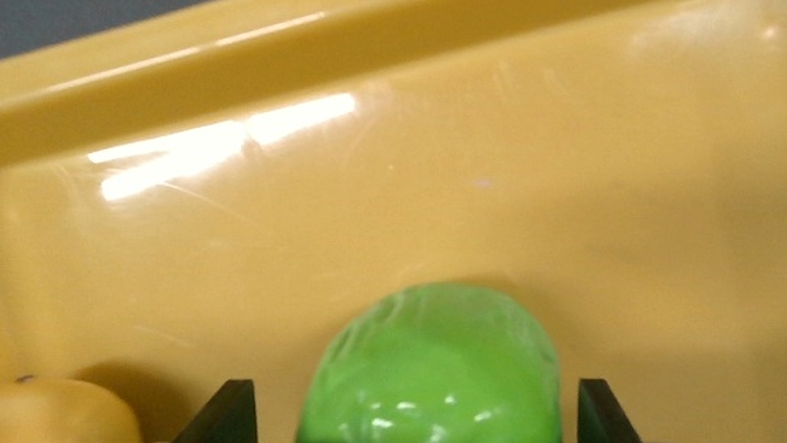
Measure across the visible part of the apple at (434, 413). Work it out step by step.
Real span: about 6.2 cm
Edges: (302, 413), (560, 413)
Span in the image = 560 - 302 = 258 px
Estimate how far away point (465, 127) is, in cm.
17.2
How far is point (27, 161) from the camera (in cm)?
18.2
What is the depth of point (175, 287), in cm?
18.1
